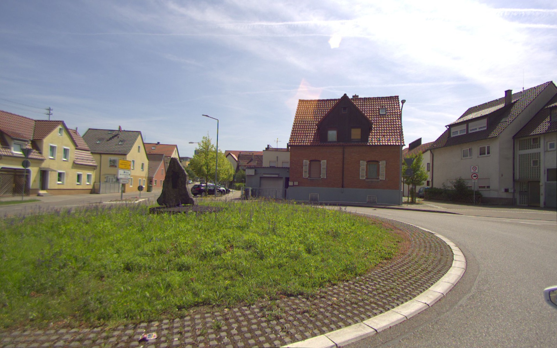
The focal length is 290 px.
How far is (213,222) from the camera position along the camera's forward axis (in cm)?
690

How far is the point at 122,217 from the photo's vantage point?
7.60 m

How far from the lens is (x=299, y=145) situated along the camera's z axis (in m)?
25.1

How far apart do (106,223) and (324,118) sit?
68.7 ft

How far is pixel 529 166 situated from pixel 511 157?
1.73 m

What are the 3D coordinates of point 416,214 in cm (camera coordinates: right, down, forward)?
(626, 171, 1320)

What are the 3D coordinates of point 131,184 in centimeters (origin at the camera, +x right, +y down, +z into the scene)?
(-2274, 125, 4365)

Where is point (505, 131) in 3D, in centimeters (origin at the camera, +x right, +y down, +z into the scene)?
(2133, -408, 2713)

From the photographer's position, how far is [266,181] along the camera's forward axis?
2869cm

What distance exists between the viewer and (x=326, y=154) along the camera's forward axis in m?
24.6

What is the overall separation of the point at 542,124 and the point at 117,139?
5083 centimetres

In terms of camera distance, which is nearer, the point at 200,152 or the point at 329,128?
the point at 329,128

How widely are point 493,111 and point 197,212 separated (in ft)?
110

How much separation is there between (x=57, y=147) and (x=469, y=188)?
4193 centimetres

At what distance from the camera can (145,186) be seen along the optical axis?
49380 mm

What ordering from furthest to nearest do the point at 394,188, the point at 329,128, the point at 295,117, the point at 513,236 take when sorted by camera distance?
the point at 295,117
the point at 329,128
the point at 394,188
the point at 513,236

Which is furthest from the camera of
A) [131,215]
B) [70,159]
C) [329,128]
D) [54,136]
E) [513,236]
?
[70,159]

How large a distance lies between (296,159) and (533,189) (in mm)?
23252

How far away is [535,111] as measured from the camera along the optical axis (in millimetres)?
27439

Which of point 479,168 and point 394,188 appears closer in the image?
point 394,188

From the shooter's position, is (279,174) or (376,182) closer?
(376,182)

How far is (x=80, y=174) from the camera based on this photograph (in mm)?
33394

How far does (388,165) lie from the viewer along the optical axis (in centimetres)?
2336
